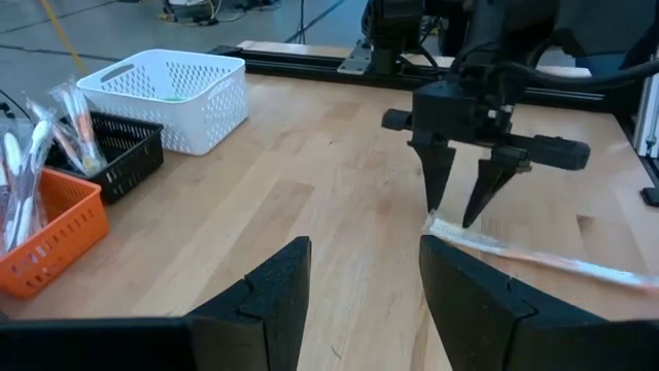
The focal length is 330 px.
How far should I advance the hand so its fingertips are level with the orange basket at 39,259? Report lengths in inches.
6.0
Which way should I jog the tool to line it up with the orange basket at 39,259, left or right?
left
